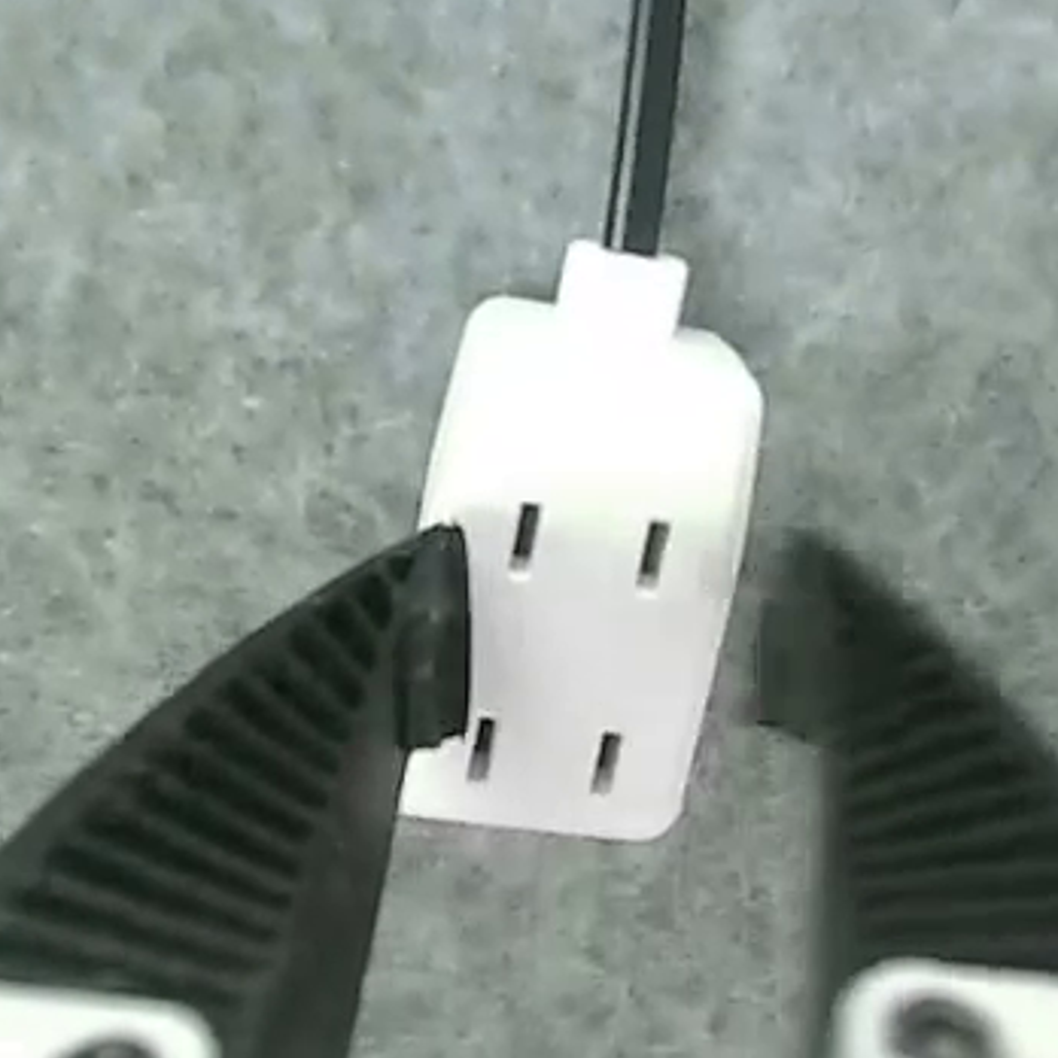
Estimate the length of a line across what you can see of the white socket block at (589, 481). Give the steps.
Real size ≈ 5.5 cm
Edge pixels: (532, 827), (627, 257)
Size in the image = √((627 - 532)² + (827 - 257)²) = 578 px
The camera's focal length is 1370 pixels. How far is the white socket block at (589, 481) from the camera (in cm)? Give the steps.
Depth = focal length × real size / size in the image = 1370 × 5.5 / 578 = 13.0 cm
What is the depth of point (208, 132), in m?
0.13
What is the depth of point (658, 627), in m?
0.13
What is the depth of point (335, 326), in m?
0.14
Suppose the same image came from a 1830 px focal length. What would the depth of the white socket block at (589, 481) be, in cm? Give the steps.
Depth = focal length × real size / size in the image = 1830 × 5.5 / 578 = 17.4 cm
